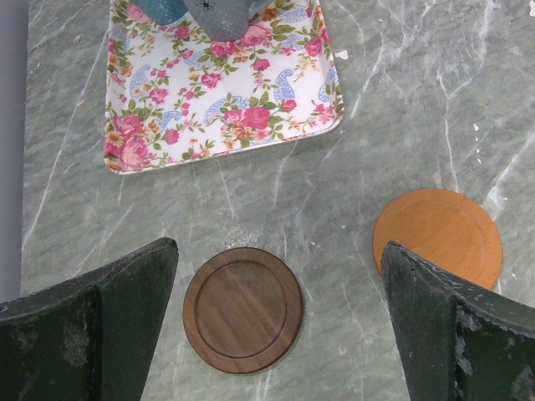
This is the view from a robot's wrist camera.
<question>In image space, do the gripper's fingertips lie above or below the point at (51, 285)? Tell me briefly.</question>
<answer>In the frame, the gripper's fingertips are above the point at (51, 285).</answer>
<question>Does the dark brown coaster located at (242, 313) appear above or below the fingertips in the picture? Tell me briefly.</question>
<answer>In the picture, the dark brown coaster located at (242, 313) is below the fingertips.</answer>
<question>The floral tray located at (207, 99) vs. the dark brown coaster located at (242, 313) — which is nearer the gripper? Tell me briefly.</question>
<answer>It would be the dark brown coaster.</answer>
